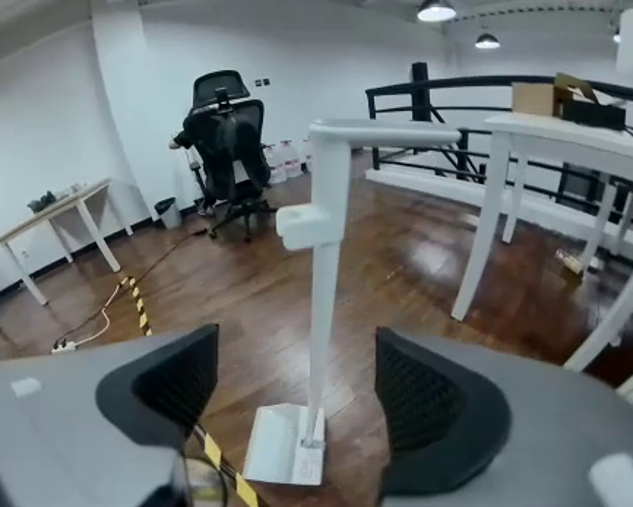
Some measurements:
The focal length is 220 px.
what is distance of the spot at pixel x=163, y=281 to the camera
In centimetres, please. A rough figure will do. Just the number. 136
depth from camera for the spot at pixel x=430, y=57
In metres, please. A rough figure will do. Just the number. 3.98
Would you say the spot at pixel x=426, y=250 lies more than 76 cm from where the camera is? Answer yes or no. Yes
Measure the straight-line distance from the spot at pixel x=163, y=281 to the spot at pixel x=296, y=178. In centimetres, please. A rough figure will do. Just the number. 218
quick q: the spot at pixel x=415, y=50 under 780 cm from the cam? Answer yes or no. Yes
